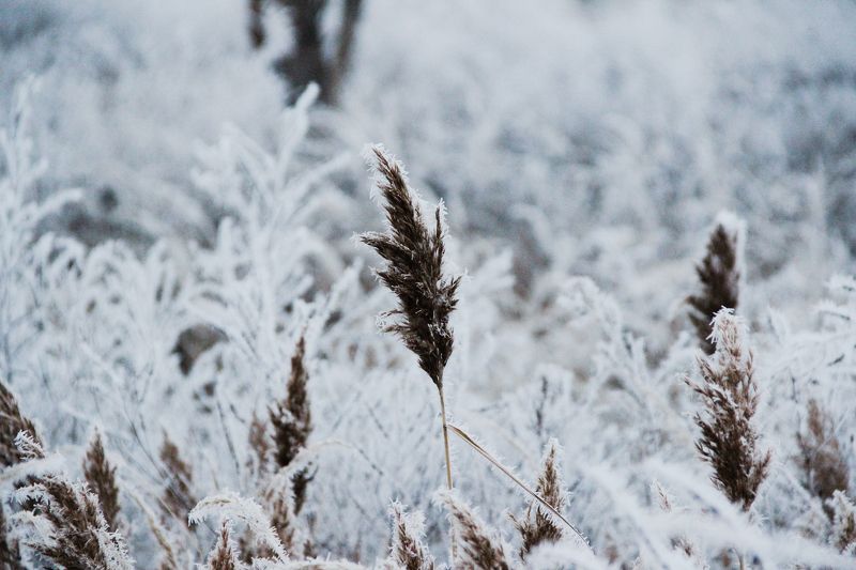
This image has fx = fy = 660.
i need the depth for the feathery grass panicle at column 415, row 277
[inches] 24.6 inches
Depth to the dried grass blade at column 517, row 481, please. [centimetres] 62.8 centimetres
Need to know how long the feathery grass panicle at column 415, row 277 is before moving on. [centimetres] 39.0 centimetres
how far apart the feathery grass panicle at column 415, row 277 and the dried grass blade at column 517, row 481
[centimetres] 21.7 centimetres
